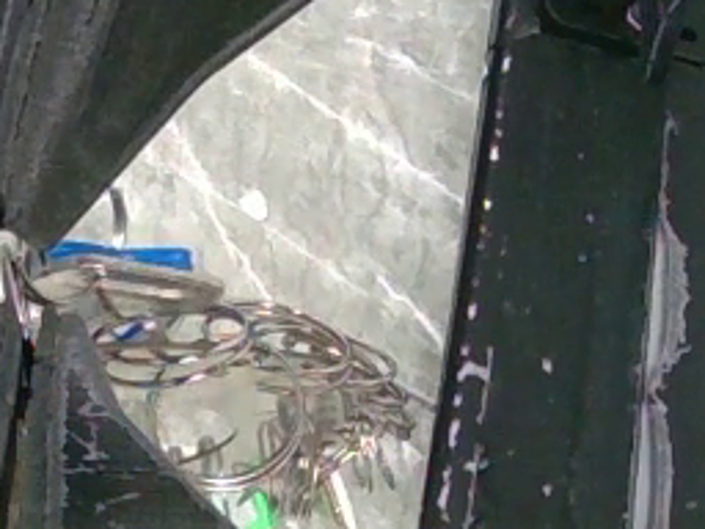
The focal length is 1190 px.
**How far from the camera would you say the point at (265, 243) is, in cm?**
41.2 centimeters

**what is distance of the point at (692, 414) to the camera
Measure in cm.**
42.9 centimeters

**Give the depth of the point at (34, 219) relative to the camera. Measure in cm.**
12.8 centimeters

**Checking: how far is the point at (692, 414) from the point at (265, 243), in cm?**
15.1 centimeters

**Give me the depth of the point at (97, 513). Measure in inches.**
3.3 inches

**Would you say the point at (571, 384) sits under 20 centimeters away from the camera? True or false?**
false

